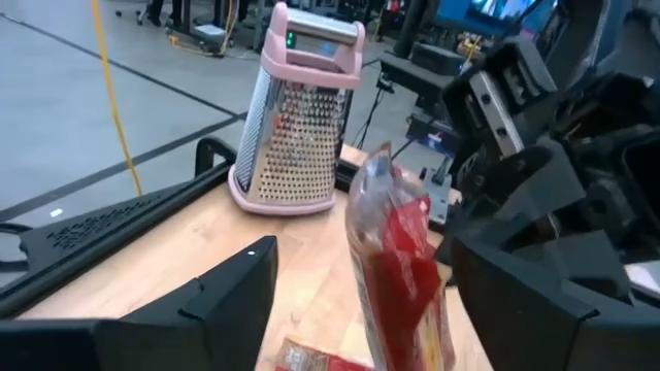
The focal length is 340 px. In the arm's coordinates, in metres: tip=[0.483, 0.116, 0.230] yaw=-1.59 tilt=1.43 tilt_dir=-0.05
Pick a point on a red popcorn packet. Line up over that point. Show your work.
Red popcorn packet: at (402, 277)
Where the gripper would land: (363, 247)
Error right in the picture: about 0.010 m
Error up in the picture: about -0.013 m
Picture right, in the arm's axes = (cos(yaw), sin(yaw)) = (cos(-1.59), sin(-1.59)) = (-0.019, -1.000)
Picture up, in the arm's axes = (-sin(yaw), cos(yaw)) = (1.000, -0.019)
Move = error right * picture right + error up * picture up = 0.010 * (-0.019, -1.000) + (-0.013) * (1.000, -0.019) = (-0.013, -0.010) m
New position = tip + move = (0.483, 0.116) + (-0.013, -0.010) = (0.470, 0.106) m
Distance to move = sqrt((-0.013)^2 + (-0.010)^2) = 0.016 m
Already lined up (within 0.02 m)? 0.016 < 0.02, so yes
